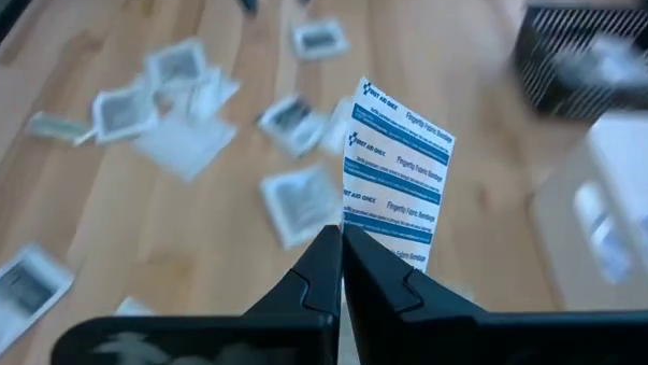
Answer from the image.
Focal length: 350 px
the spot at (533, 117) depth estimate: 33cm
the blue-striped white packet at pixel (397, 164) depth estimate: 13cm
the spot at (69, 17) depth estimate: 36cm
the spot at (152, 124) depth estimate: 29cm
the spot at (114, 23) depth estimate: 36cm
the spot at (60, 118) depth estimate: 29cm
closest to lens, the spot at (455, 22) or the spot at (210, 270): the spot at (210, 270)
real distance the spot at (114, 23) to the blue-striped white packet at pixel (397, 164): 37cm
